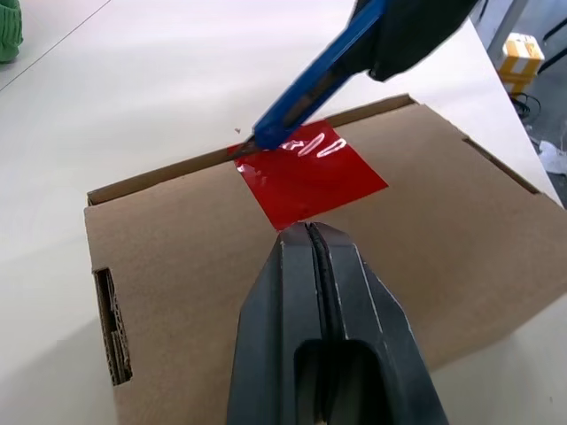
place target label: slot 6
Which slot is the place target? Slot 6
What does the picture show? A dark gripper points at a cardboard box with a red patch on a white table, while a blue tool touches the edge of the patch.
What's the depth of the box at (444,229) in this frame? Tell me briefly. 11.9 centimeters from the camera.
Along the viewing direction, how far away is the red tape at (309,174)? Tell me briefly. Looks like 13.4 centimeters.
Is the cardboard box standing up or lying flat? Lying flat
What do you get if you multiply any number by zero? You always get zero.
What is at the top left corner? Part of a green object
